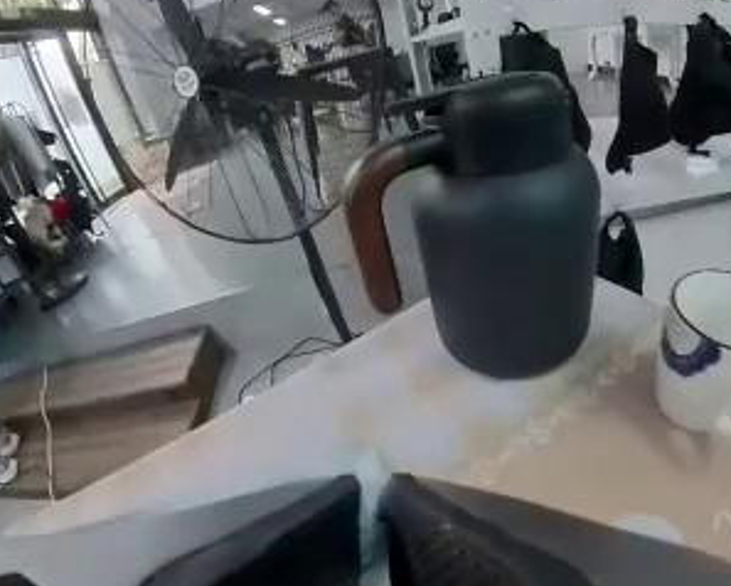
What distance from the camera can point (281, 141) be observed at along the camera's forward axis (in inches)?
32.48

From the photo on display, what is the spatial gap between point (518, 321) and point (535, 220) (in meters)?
0.077

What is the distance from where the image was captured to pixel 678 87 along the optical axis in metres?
0.545

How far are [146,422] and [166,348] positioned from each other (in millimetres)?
342

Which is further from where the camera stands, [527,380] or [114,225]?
[114,225]

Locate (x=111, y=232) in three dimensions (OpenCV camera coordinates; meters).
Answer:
(-2.446, -0.578, 3.184)

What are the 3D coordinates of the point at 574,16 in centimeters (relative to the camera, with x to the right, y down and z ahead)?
(34.3, -46.1, 47.8)

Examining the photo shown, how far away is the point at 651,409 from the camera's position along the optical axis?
230mm

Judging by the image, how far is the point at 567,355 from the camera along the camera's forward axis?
275 millimetres

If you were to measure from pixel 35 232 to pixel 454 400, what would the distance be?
12.085ft

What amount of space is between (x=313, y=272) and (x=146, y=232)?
2.483 m

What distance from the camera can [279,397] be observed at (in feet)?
1.138

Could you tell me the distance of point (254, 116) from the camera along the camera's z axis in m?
0.784

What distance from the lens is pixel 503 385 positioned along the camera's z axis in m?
0.290

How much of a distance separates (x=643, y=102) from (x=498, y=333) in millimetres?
553

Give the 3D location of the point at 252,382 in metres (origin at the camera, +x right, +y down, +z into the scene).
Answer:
(-0.457, 0.362, 1.444)

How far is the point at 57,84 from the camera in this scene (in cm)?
334.4

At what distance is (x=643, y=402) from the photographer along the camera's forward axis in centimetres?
23.6

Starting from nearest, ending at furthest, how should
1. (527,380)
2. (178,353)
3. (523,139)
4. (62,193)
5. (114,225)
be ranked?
(523,139)
(527,380)
(178,353)
(62,193)
(114,225)

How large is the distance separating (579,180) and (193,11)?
807mm

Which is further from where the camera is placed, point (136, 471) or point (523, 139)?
point (136, 471)

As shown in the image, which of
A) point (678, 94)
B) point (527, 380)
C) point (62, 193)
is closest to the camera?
point (527, 380)

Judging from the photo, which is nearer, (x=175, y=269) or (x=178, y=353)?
(x=178, y=353)
